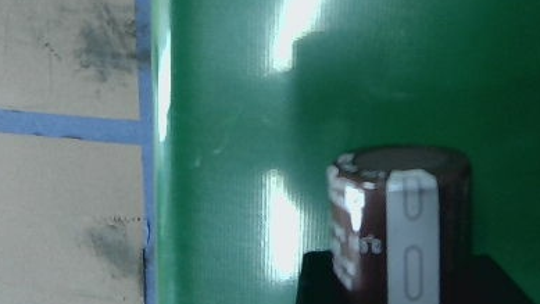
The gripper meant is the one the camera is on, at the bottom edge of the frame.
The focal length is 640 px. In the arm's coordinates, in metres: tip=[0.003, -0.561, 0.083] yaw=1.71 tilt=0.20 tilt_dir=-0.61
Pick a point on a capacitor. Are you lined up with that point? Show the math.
Capacitor: pixel (400, 197)
Going straight down, the gripper lands at: (414, 158)
Offset right in the image ≈ 0.001 m
Offset up in the image ≈ 0.039 m (measured parallel to the ground, though from here the point appears below the landing spot)
Image right, in the arm's axes = (cos(yaw), sin(yaw)) = (cos(1.71), sin(1.71)) = (-0.139, 0.990)
Image up, in the arm's axes = (-sin(yaw), cos(yaw)) = (-0.990, -0.139)
Move = offset right × image right + offset up × image up = 0.001 × (-0.139, 0.990) + 0.039 × (-0.990, -0.139) = (-0.039, -0.004) m
Goal = tip + move = (0.003, -0.561) + (-0.039, -0.004) = (-0.036, -0.565) m
Distance to move = √((-0.039)² + (-0.004)²) = 0.039 m
Lined up (within 0.02 m)? 0.039 ≥ 0.02, so no
